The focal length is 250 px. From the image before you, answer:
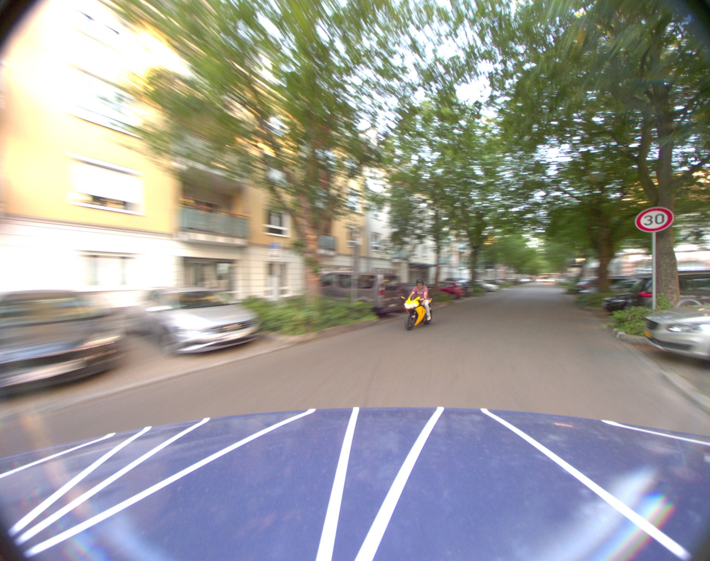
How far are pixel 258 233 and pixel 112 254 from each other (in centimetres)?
572

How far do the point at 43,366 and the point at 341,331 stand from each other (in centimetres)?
596

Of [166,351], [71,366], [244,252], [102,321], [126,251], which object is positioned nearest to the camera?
[71,366]

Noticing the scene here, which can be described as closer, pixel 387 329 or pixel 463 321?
pixel 387 329

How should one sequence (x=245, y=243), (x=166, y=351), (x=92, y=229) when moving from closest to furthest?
(x=166, y=351) < (x=92, y=229) < (x=245, y=243)

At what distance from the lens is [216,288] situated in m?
13.8

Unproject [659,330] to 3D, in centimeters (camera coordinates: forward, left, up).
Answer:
(452, -550, -86)

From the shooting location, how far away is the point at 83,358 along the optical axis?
3960 millimetres

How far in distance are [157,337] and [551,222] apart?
25.4 meters

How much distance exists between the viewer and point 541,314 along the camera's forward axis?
11788 mm

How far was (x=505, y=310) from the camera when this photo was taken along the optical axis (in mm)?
13450

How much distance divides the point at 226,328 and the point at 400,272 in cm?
2078

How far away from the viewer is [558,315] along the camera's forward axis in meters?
11.6

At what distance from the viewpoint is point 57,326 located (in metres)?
4.55

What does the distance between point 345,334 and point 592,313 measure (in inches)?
482

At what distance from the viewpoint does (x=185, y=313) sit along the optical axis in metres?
7.04

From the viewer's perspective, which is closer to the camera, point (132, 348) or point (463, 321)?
point (132, 348)

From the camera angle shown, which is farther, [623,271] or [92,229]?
[623,271]

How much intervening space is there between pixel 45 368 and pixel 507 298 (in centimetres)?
2462

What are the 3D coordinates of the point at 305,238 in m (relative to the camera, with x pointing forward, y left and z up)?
(7.79, 1.60, 1.39)

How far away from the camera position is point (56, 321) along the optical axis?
17.4ft

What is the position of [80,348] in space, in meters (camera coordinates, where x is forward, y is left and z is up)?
(3.97, 4.40, -1.04)

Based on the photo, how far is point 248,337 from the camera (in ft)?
19.6
